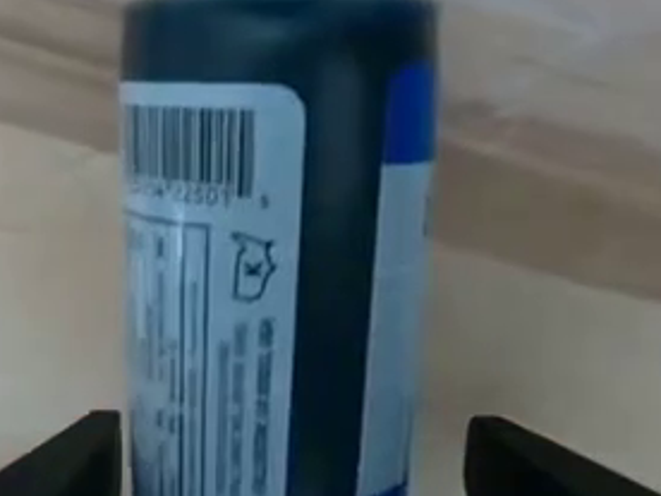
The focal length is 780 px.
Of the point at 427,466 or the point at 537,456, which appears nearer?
the point at 537,456

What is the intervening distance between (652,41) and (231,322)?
0.232 ft

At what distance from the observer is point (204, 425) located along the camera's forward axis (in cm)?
8.4

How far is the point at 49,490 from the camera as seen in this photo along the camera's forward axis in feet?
0.24

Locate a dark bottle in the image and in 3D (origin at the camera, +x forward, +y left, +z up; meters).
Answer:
(274, 288), at (0.080, 0.006, -0.004)

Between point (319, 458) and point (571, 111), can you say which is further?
point (571, 111)

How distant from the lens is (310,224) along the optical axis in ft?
0.26

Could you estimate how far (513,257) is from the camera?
4.65 inches

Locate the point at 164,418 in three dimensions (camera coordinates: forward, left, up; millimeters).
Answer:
(85, 19, -19)

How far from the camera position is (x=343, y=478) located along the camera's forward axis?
0.281 ft

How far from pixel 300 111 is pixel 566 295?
2.34 inches

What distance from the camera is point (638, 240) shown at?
0.12 metres

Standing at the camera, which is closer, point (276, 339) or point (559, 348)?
point (276, 339)

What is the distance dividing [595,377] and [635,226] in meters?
0.02

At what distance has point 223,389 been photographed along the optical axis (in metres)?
0.08

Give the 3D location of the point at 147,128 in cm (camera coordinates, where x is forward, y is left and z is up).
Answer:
(8.3, 2.0, 1.3)

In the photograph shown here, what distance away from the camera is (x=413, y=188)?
0.284 feet
